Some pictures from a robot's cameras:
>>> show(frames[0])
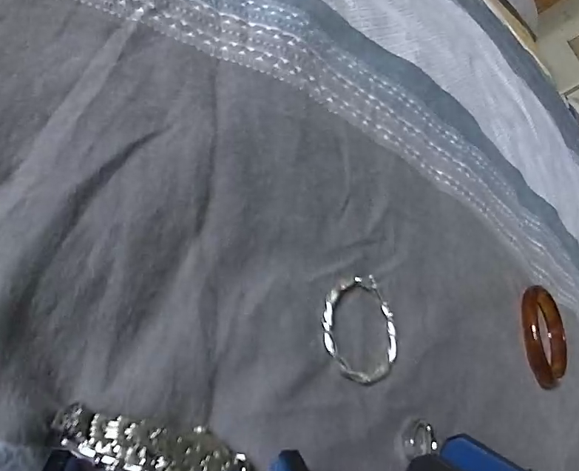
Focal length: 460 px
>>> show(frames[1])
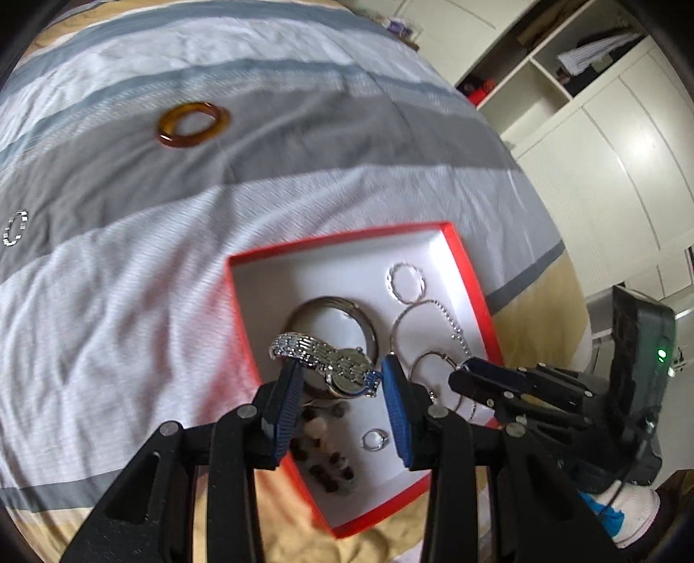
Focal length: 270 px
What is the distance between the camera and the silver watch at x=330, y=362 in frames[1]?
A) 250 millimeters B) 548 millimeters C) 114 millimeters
C)
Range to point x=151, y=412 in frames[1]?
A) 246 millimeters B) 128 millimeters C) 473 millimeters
B)
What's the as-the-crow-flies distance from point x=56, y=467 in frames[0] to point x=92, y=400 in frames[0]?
20 millimeters
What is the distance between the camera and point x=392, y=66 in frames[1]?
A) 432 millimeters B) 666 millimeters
A)
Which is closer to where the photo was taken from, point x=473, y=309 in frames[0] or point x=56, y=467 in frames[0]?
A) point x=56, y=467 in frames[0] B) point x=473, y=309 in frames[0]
A)
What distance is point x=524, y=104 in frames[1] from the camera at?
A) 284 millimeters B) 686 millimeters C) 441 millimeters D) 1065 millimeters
D)
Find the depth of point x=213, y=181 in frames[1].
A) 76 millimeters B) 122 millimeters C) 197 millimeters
C)
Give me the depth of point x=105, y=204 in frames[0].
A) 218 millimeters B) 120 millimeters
B)
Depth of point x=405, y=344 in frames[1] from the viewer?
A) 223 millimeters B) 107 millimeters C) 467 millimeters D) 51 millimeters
A)
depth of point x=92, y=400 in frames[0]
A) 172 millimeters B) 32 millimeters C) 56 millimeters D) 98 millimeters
D)
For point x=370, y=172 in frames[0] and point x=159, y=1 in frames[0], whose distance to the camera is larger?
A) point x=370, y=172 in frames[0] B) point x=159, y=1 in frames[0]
A)
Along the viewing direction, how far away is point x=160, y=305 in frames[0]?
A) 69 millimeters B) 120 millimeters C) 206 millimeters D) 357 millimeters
B)
